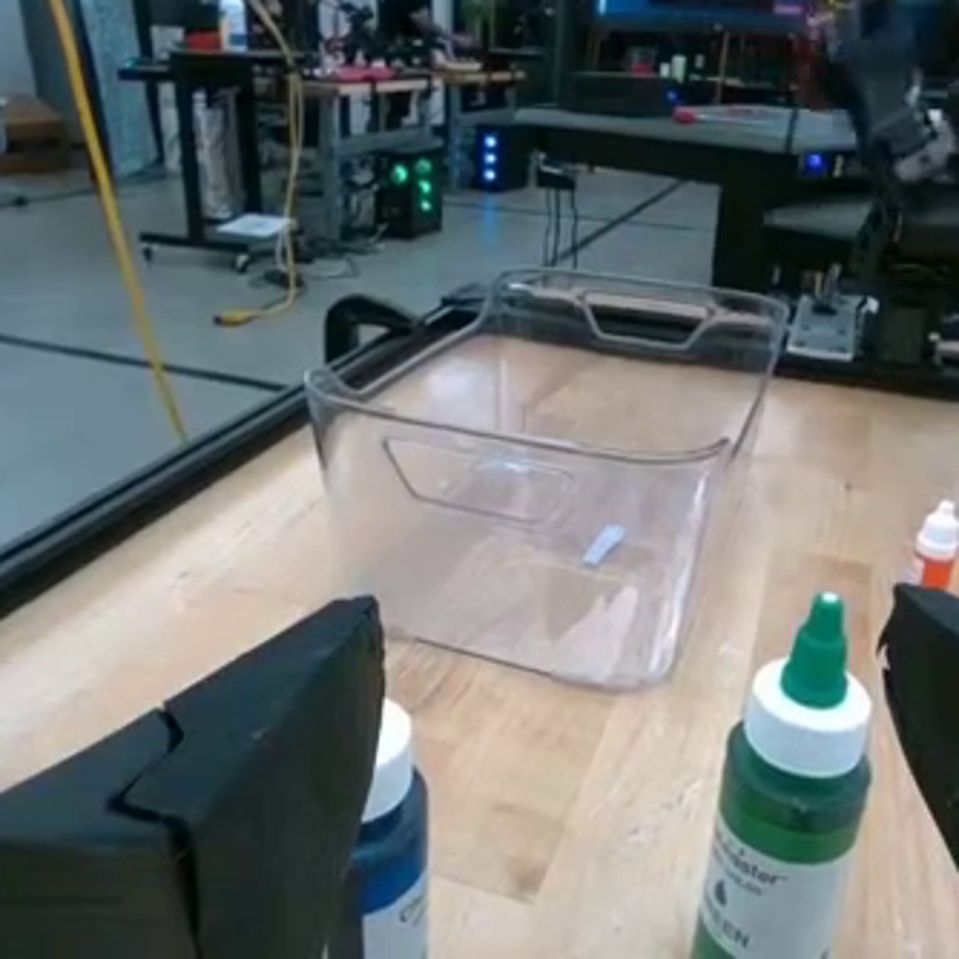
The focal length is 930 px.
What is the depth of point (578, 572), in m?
0.35
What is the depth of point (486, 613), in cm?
36.6
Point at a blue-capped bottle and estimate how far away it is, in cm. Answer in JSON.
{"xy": [391, 828], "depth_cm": 20.6}
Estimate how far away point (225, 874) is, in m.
0.07
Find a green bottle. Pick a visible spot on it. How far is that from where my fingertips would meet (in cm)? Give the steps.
Where the fingertips would meet: at (628, 614), depth ≈ 11.0 cm
Green bottle: at (799, 773), depth ≈ 21.0 cm
Forward = object depth - fingertip depth = 21.0 - 11.0 = 10.0 cm
Right of the fingertips ≈ 4.8 cm
Down from the fingertips ≈ 5.4 cm
Total distance = sqrt(forward^2 + right^2 + down^2) = sqrt(10.0^2 + 4.8^2 + 5.4^2) = 12.3 cm
